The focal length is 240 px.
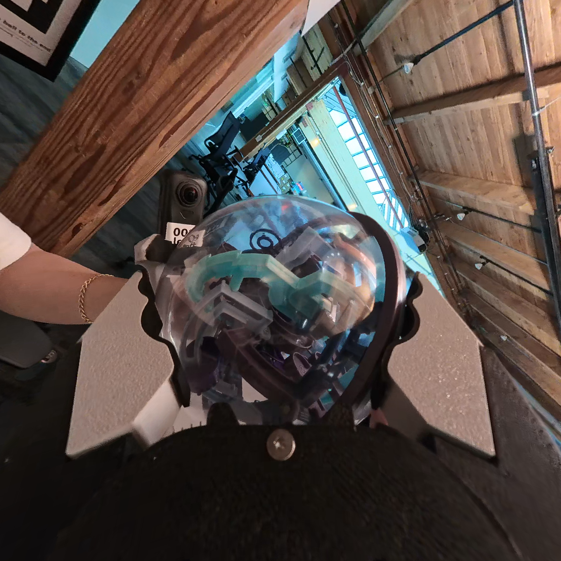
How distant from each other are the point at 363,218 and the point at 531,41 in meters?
3.43

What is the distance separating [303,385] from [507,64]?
12.295ft

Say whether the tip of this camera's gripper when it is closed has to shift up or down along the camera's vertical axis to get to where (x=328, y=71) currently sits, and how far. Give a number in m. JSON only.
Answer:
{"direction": "up", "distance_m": 3.743}

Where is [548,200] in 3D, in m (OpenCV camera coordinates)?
(2.491, -0.747, 2.185)

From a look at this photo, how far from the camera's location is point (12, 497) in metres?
0.04

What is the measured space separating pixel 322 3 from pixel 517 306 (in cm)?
579.2

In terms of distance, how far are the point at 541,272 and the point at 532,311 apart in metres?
1.31

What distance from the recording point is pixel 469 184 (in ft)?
11.79

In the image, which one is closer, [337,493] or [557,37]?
[337,493]

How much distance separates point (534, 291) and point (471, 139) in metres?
2.76

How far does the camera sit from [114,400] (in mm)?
61

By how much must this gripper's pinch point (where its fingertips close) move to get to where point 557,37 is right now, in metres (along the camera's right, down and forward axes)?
(2.158, -1.879, 1.682)

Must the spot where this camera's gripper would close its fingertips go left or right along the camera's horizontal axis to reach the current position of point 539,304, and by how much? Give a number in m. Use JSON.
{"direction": "right", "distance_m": 4.426}

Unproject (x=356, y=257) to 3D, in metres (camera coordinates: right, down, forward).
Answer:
(0.037, -0.011, 0.113)

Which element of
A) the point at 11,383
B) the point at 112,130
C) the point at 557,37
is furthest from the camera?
the point at 557,37

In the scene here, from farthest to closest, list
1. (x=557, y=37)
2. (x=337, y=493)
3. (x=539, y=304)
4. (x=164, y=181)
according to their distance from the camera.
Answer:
(x=539, y=304), (x=557, y=37), (x=164, y=181), (x=337, y=493)

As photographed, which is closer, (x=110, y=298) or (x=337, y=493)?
(x=337, y=493)

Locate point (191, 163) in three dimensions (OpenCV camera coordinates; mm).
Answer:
(-1480, -1948, 3929)

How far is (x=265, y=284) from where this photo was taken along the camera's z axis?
109 mm

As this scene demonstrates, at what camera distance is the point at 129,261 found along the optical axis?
1.67 metres

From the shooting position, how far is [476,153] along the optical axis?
10.757ft

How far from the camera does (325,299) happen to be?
0.10 metres

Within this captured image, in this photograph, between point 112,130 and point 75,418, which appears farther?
point 112,130

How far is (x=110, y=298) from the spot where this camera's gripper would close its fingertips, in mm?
261

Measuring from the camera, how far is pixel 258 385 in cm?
10.2

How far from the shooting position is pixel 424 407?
0.197ft

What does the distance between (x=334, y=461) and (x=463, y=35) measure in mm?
4070
